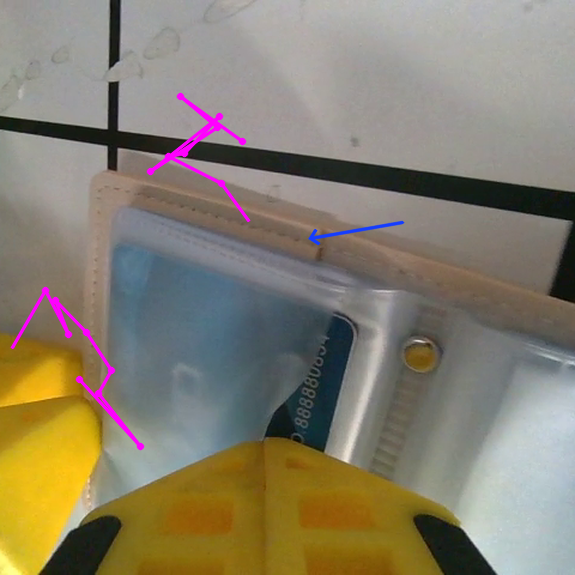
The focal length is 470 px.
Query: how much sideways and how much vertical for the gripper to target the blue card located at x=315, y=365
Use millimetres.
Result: Right 9 mm, up 24 mm.
